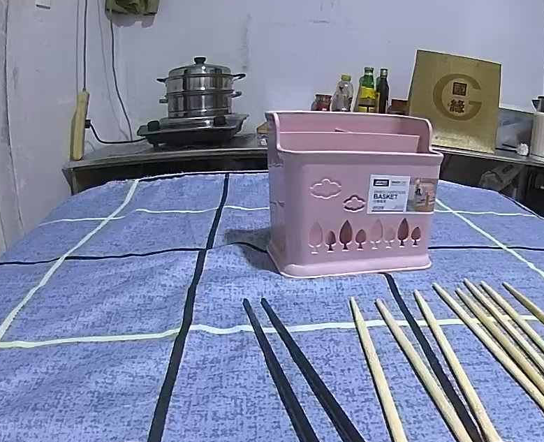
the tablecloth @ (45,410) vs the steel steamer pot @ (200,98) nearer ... The tablecloth.
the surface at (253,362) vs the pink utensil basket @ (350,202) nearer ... The surface at (253,362).
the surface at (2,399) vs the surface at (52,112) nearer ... The surface at (2,399).
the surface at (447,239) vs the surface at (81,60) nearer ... The surface at (447,239).
